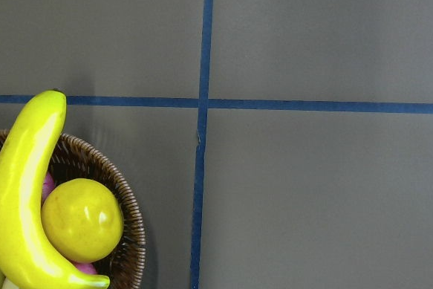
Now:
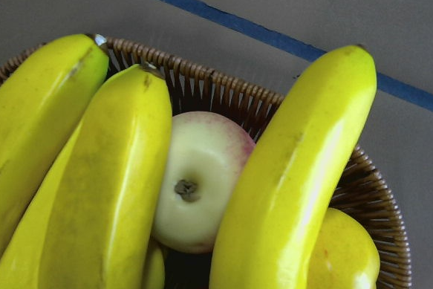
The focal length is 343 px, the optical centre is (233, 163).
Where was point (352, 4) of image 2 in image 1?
[76, 65]
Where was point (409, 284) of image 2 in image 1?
[133, 204]
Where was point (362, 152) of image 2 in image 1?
[82, 142]
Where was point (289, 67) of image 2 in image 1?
hidden
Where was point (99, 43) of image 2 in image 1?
out of view
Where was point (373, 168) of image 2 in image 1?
[89, 148]
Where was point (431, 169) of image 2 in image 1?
[152, 138]
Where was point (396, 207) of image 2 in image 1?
[108, 164]
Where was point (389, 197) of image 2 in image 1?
[103, 160]
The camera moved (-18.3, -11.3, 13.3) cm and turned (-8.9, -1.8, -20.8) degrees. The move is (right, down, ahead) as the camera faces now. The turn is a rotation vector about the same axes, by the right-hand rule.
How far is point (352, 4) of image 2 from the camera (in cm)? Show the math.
Match in image 1: (76, 65)
Lens distortion: small
Corrected for the turn = (76, 65) rotated by (8.9, 1.8, 20.8) degrees = (135, -45)
Shift in x = 135 - 352 = -217 px
Pixels from centre = 135 - 233 = -98 px
Depth = (focal length × move right - pixels from centre × move ahead) / shift = (343 × (-18.3) - (-98) × 13.3) / (-217) = (-6276.9 - (-1303.4)) / (-217) = -4973.5 / (-217) = 22.9 cm
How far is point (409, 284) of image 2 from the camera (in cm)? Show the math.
Match in image 1: (133, 204)
Lens distortion: small
Corrected for the turn = (133, 204) rotated by (8.9, 1.8, 20.8) degrees = (146, 116)
Shift in x = 146 - 409 = -263 px
Pixels from centre = 146 - 233 = -87 px
Depth = (focal length × move right - pixels from centre × move ahead) / shift = (343 × (-18.3) - (-87) × 13.3) / (-263) = (-6276.9 - (-1157.1)) / (-263) = -5119.8 / (-263) = 19.5 cm
